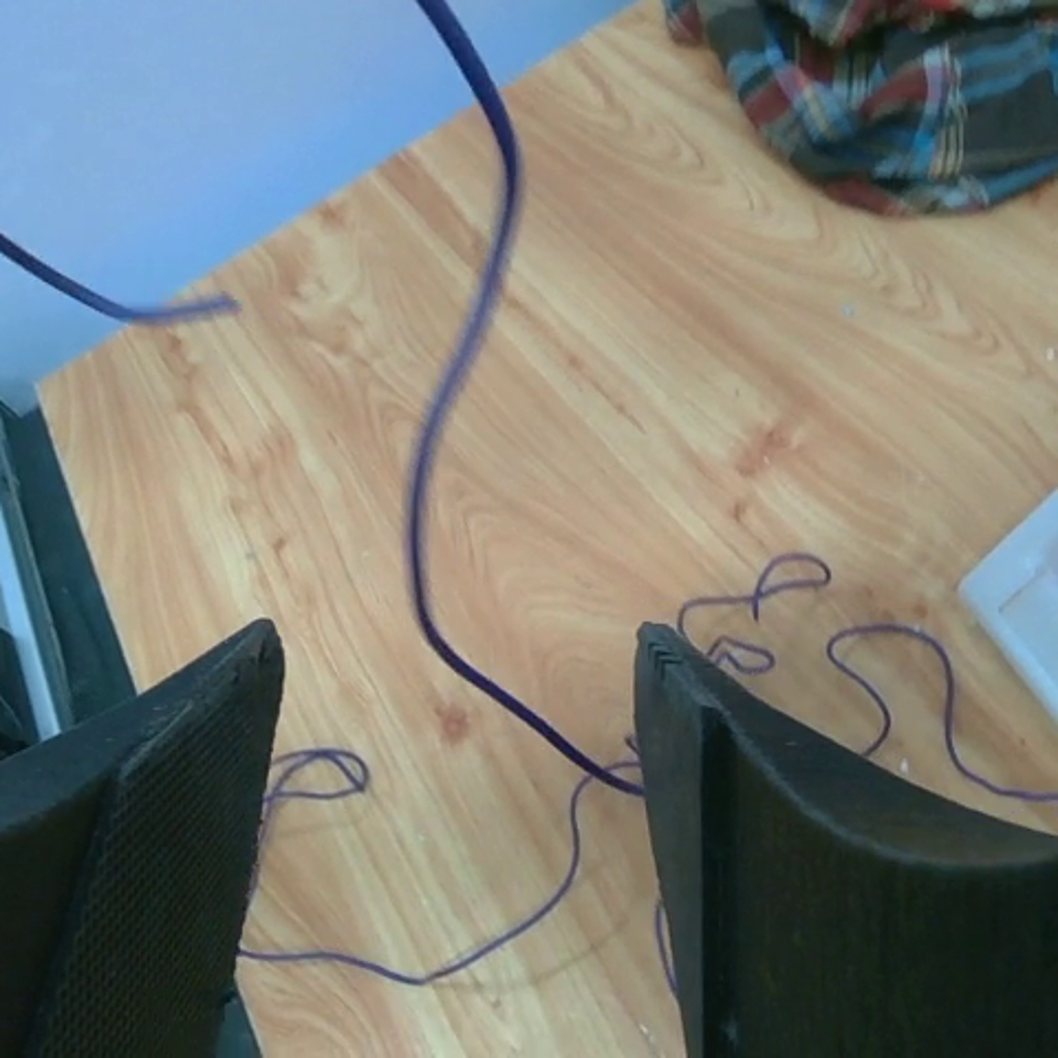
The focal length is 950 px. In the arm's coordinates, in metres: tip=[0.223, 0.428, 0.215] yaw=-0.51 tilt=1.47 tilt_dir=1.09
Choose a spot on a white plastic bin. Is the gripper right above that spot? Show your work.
White plastic bin: pixel (1030, 583)
Where the gripper would land: (650, 919)
Error right in the image ≈ 0.132 m
Error up in the image ≈ 0.081 m
Image right, in the arm's axes = (cos(yaw), sin(yaw)) = (cos(-0.51), sin(-0.51)) = (0.873, -0.488)
Image up, in the arm's axes = (-sin(yaw), cos(yaw)) = (0.488, 0.873)
Move = error right * image right + error up * image up = 0.132 * (0.873, -0.488) + 0.081 * (0.488, 0.873) = (0.155, 0.006) m
New position = tip + move = (0.223, 0.428) + (0.155, 0.006) = (0.378, 0.434) m
Distance to move = sqrt(0.155^2 + 0.006^2) = 0.155 m
Lined up (within 0.02 m)? 0.155 >= 0.02, so no
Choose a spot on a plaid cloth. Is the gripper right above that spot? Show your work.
Plaid cloth: pixel (931, 104)
Where the gripper would land: (650, 919)
Error right in the image ≈ 0.165 m
Error up in the image ≈ 0.334 m
Image right, in the arm's axes = (cos(yaw), sin(yaw)) = (cos(-0.51), sin(-0.51)) = (0.873, -0.488)
Image up, in the arm's axes = (-sin(yaw), cos(yaw)) = (0.488, 0.873)
Move = error right * image right + error up * image up = 0.165 * (0.873, -0.488) + 0.334 * (0.488, 0.873) = (0.307, 0.211) m
New position = tip + move = (0.223, 0.428) + (0.307, 0.211) = (0.530, 0.639) m
Distance to move = sqrt(0.307^2 + 0.211^2) = 0.373 m
Lined up (within 0.02 m)? 0.373 >= 0.02, so no
